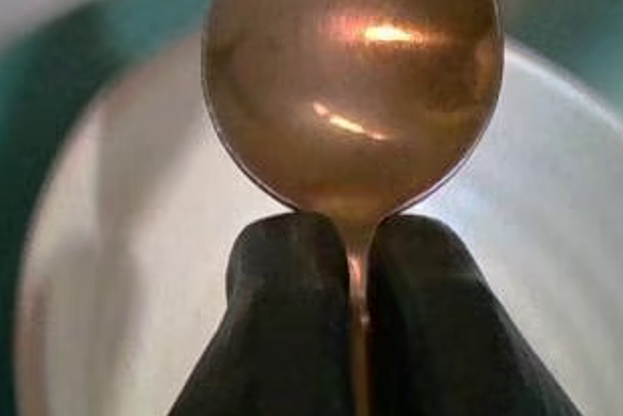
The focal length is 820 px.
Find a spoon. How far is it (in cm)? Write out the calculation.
Location: (354, 55)
Edges: (205, 89), (449, 176)
Size in the image = sqrt((449 - 205)^2 + (176 - 89)^2) = 259 px
Real size: about 3.9 cm
Depth = focal length * real size / size in the image = 820 * 3.9 / 259 = 12.3 cm
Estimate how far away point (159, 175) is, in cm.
17.6
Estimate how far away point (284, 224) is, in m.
0.102
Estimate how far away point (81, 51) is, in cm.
21.6
